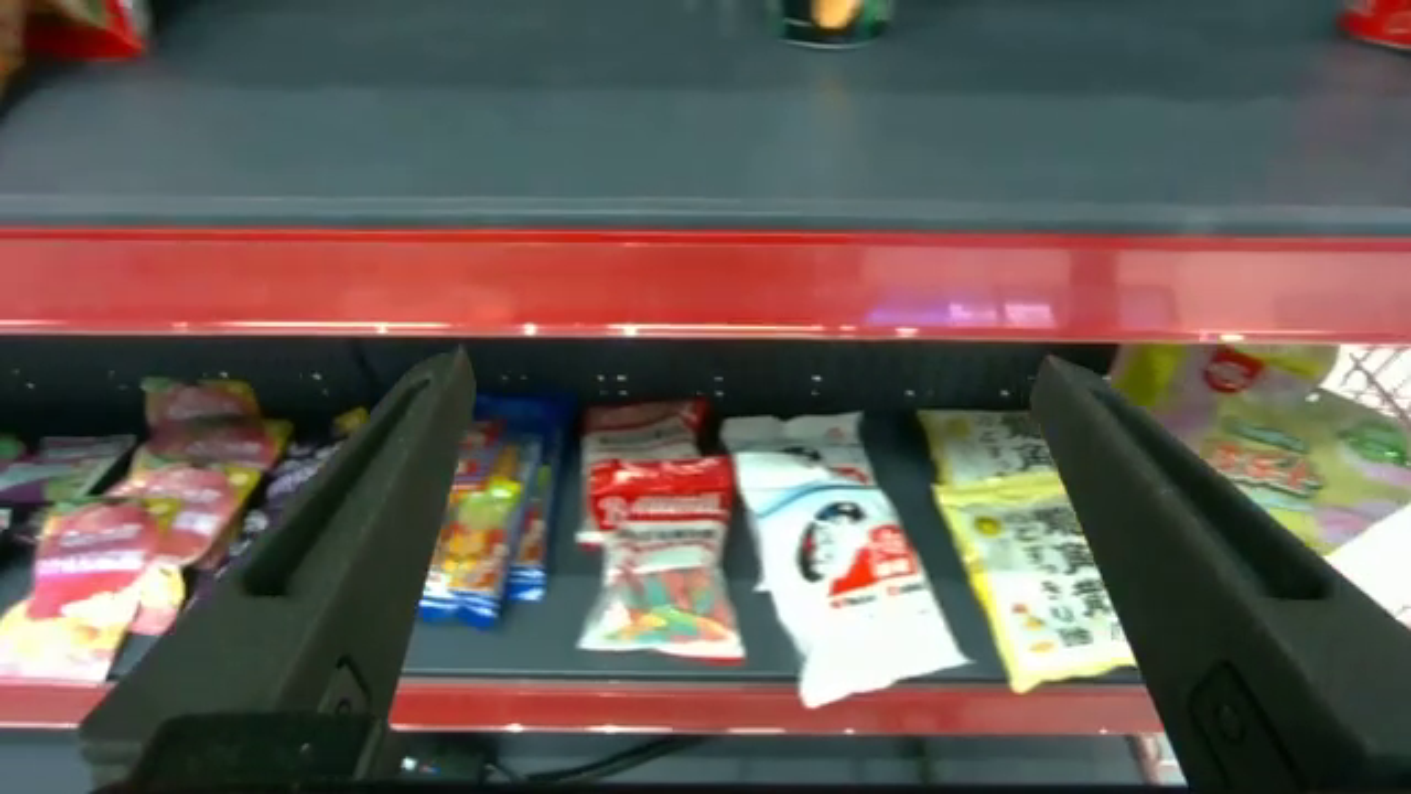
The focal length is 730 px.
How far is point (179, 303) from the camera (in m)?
0.276
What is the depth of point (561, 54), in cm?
39.3
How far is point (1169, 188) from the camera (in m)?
0.280
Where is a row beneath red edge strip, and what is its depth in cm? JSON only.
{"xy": [252, 283], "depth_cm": 27.2}
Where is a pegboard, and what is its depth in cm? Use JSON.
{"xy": [71, 376], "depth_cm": 70.3}
